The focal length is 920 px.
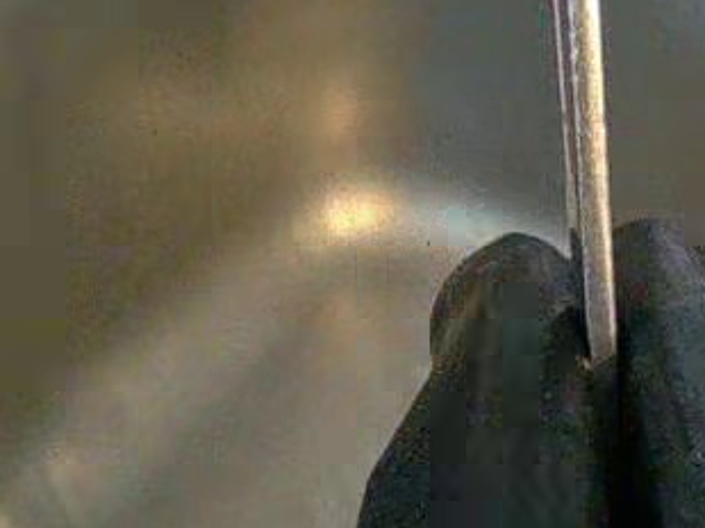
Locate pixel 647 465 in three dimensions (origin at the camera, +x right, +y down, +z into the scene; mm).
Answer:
(21, 14, 63)

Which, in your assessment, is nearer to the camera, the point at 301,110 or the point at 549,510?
the point at 549,510

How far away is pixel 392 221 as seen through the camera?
0.318m

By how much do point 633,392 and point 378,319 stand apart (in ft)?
0.813

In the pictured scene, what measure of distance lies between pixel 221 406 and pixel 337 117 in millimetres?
96

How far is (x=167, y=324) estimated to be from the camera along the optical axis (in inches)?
11.46

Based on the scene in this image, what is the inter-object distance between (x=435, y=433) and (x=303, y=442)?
0.229m

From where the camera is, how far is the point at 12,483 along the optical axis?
0.261 m

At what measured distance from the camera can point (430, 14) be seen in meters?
0.269

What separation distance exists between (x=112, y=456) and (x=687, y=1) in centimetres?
20.4

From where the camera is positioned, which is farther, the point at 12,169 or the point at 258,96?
the point at 258,96

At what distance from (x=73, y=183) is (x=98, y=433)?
2.95 inches

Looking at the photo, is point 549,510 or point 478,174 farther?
point 478,174

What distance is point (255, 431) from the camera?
0.291 m

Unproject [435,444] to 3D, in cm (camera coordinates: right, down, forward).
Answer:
(0.6, 1.2, 6.4)

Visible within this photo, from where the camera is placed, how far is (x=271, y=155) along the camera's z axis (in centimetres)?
29.3

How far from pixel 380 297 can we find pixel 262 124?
74mm

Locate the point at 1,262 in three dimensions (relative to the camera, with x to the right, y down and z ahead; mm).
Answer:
(-83, -1, 238)

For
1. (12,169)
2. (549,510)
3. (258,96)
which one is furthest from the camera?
(258,96)

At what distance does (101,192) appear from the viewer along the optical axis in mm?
254

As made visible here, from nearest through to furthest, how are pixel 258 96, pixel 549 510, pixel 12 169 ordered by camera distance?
pixel 549 510 → pixel 12 169 → pixel 258 96

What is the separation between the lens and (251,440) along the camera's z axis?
29.0cm

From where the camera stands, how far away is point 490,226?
0.314 metres
